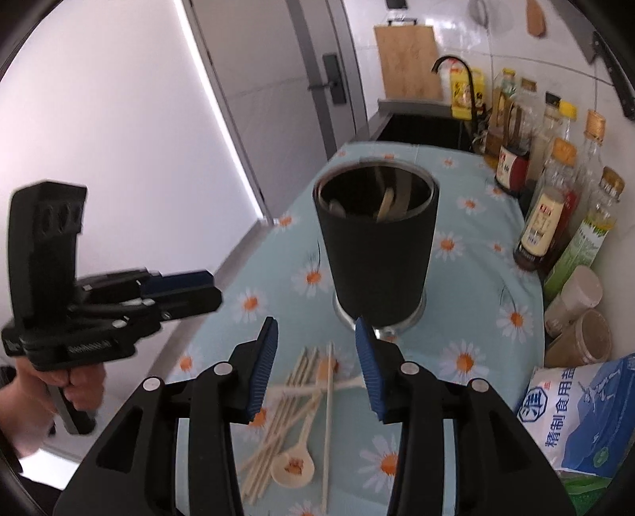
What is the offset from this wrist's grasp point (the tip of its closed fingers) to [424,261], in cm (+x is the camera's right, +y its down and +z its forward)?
(9.9, -3.8, 7.8)

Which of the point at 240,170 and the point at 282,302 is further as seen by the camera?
the point at 240,170

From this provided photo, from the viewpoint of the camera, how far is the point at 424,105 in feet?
2.69

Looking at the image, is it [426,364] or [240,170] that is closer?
[426,364]

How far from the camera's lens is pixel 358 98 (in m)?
0.96

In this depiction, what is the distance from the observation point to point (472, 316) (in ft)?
0.83

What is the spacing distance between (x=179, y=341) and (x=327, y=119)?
5.166 feet

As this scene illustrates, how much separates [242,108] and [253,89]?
163mm

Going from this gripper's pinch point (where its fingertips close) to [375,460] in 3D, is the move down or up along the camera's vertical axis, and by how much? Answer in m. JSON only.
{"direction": "down", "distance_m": 0.157}

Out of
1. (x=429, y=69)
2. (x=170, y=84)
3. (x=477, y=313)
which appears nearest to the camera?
(x=477, y=313)

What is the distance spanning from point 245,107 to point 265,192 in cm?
66.6

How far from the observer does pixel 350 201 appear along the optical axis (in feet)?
0.79

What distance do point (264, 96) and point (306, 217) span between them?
3.713 ft

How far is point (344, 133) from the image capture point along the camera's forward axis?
115.3 centimetres

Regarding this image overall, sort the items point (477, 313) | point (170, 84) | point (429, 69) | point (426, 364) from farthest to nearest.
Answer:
point (170, 84) → point (429, 69) → point (477, 313) → point (426, 364)

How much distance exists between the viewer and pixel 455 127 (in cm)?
77.5

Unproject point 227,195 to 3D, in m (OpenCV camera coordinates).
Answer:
(-0.626, -0.486, 1.619)

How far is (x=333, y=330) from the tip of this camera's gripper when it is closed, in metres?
0.17

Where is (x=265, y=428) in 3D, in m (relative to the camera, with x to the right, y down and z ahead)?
(-0.054, 0.181, 0.220)

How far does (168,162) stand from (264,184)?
2.362ft

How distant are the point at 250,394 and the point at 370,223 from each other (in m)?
0.13

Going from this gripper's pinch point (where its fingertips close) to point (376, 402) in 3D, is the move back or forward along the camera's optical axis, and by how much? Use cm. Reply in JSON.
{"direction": "back", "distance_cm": 5.4}

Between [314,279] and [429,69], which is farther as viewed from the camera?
[429,69]

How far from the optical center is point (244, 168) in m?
1.62

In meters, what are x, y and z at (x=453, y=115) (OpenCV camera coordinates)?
(0.581, -0.621, 0.764)

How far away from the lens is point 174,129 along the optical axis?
1.10m

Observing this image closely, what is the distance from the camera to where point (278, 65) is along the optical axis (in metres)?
0.96
